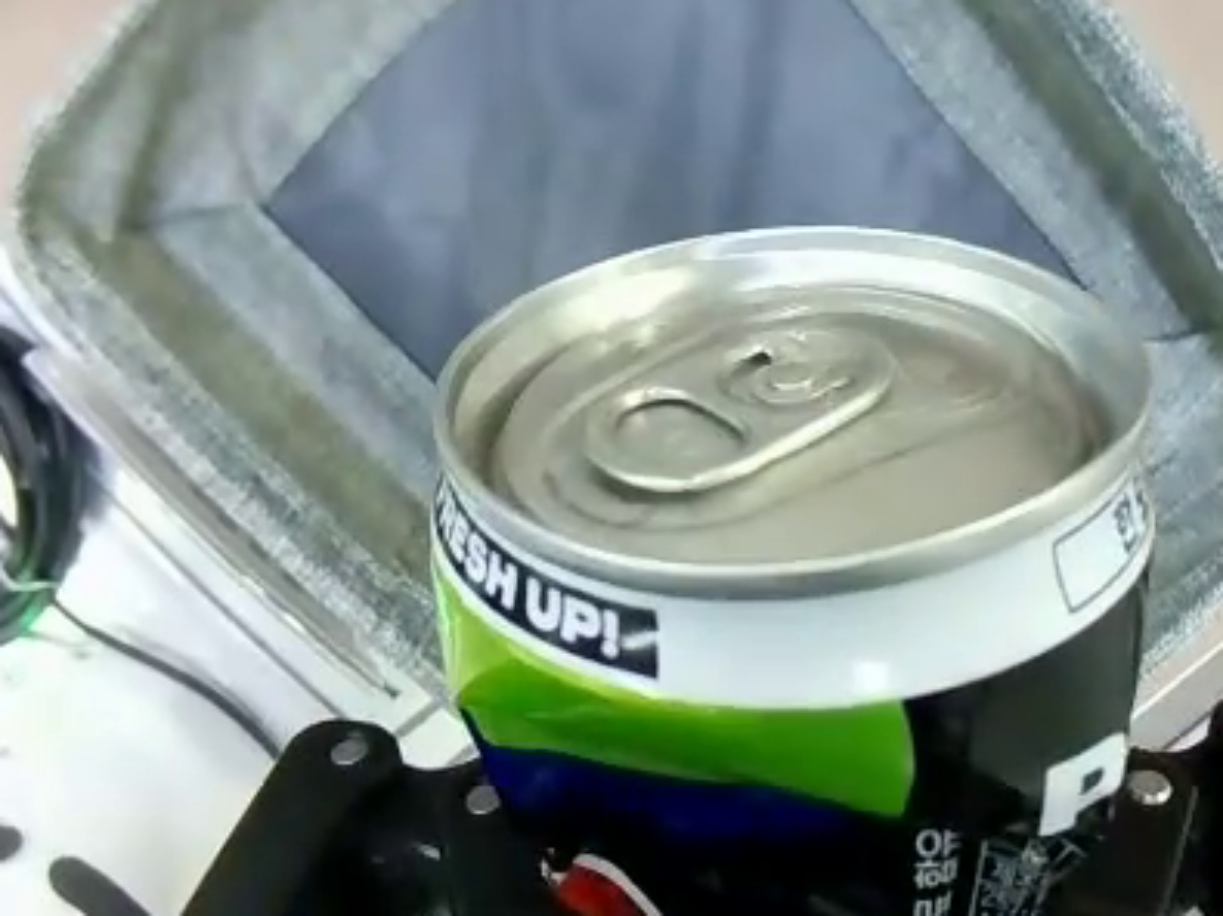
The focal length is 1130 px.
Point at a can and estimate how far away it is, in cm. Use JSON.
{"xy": [797, 527], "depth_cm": 9.1}
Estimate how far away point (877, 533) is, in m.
0.089
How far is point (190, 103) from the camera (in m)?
0.272
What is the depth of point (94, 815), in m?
0.420
